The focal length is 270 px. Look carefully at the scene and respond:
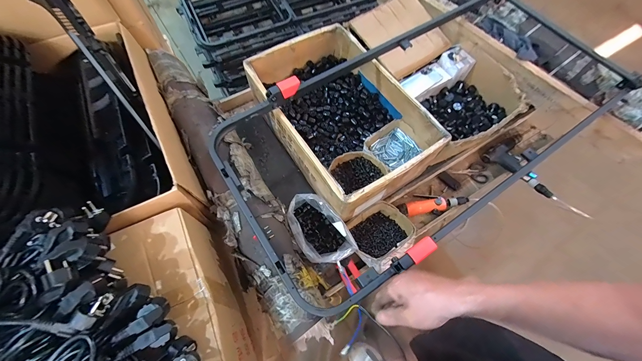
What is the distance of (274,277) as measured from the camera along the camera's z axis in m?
0.526

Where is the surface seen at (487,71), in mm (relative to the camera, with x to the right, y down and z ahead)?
(536, -350, 876)

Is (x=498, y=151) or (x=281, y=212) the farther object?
(x=498, y=151)

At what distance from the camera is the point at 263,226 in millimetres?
556

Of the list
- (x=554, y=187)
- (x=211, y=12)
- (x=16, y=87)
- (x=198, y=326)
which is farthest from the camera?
(x=554, y=187)

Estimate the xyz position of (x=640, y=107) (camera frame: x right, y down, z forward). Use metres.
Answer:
(0.844, -0.192, 0.717)

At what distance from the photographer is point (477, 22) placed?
923 mm

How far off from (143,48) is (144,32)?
0.044m

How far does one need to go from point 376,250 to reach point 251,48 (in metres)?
1.613

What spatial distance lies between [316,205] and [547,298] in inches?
18.72

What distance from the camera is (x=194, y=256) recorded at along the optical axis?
0.486 meters

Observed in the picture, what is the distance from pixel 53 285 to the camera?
13.89 inches

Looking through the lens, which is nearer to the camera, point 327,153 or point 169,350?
point 169,350

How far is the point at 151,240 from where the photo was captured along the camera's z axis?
1.615 feet

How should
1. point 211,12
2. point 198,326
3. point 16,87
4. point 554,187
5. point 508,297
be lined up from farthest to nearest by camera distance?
1. point 554,187
2. point 211,12
3. point 16,87
4. point 198,326
5. point 508,297

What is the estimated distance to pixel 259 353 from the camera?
64.6 cm

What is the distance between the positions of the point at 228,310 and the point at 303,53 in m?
0.751

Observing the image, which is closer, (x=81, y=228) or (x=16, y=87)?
(x=81, y=228)

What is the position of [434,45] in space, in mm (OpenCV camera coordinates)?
(385, -457, 918)

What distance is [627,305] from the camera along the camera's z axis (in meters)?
0.309

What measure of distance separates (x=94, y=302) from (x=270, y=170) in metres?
0.537

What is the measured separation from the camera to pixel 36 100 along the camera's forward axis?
21.60 inches

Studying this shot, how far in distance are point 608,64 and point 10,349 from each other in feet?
4.374
